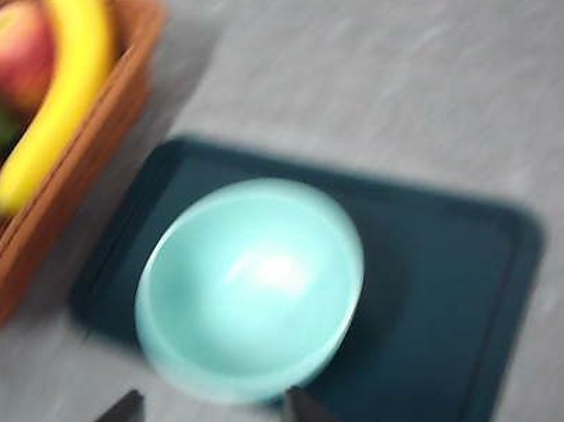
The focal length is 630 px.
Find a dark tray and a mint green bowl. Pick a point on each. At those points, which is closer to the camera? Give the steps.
Dark tray: pixel (413, 379), depth ~ 34.4 cm
Mint green bowl: pixel (250, 288), depth ~ 39.7 cm
Depths: 34.4 < 39.7
Closer: dark tray
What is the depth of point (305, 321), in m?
0.377
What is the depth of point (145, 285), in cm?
35.3
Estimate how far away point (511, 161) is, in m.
0.396
